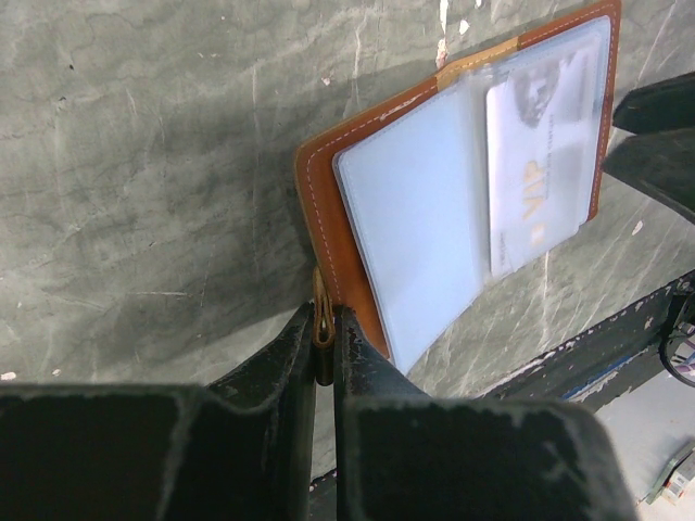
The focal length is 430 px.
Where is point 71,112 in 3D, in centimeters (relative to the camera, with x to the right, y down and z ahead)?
(-6.5, -3.5, 9.9)

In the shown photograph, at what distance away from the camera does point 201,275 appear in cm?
13.3

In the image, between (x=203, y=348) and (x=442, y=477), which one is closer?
(x=442, y=477)

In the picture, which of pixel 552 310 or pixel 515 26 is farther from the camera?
pixel 552 310

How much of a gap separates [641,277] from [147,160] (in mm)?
333

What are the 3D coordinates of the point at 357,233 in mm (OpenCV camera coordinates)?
(3, -9, 128)

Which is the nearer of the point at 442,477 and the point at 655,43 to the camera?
the point at 442,477

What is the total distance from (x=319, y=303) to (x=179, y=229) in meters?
0.047

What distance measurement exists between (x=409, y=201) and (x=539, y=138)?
69mm

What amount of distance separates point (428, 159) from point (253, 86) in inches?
2.32

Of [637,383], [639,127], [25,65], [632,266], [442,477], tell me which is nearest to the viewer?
[442,477]

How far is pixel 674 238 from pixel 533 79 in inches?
9.26

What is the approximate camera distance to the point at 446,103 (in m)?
0.137

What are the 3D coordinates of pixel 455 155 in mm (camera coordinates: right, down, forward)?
(38, -37, 148)

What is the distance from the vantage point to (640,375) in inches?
15.31

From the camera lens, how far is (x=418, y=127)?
0.132m

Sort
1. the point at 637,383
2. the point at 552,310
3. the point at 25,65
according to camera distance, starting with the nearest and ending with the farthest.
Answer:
1. the point at 25,65
2. the point at 552,310
3. the point at 637,383

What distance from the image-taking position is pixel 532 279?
23.2 centimetres

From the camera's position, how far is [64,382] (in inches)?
4.94

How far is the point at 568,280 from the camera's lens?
253 mm

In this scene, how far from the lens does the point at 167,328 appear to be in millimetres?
135

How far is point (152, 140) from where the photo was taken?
0.110 meters

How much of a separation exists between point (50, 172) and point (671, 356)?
477 mm
